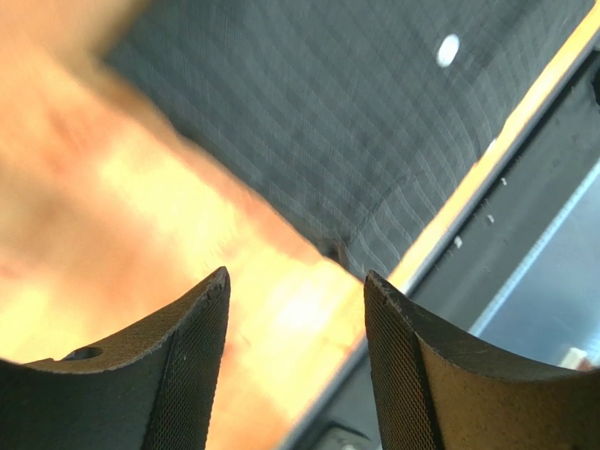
which is deeper the spot at pixel x=454, y=222 or the spot at pixel x=89, y=299
the spot at pixel x=454, y=222
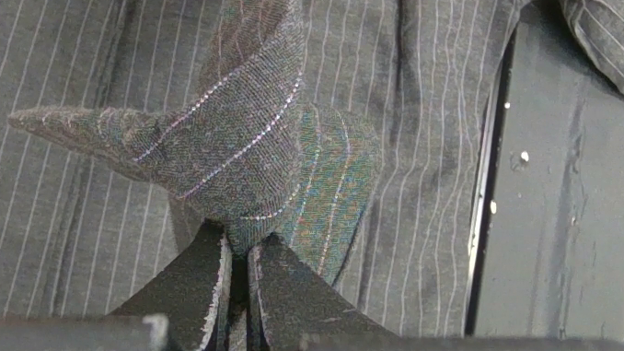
which is deeper the spot at pixel x=581, y=208 or the spot at pixel x=143, y=301
the spot at pixel x=581, y=208
